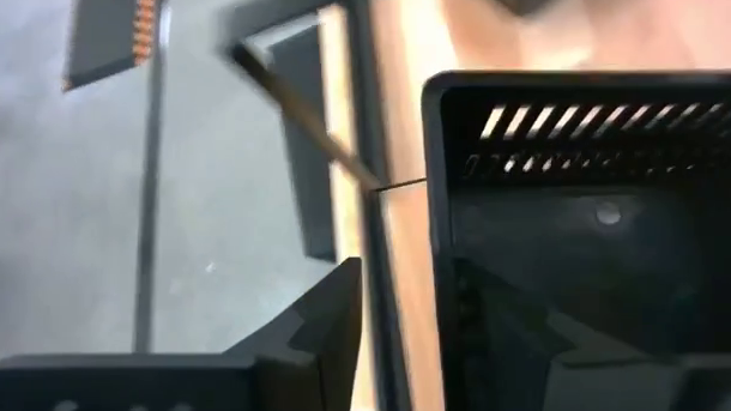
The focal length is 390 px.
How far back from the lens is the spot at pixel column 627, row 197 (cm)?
16.2
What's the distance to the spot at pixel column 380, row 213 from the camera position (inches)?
10.7
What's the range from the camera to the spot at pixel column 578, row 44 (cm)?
26.4
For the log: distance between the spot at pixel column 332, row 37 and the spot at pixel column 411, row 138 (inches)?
4.9
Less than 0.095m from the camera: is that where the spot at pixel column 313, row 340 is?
yes
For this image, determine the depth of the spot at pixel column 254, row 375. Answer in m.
0.035
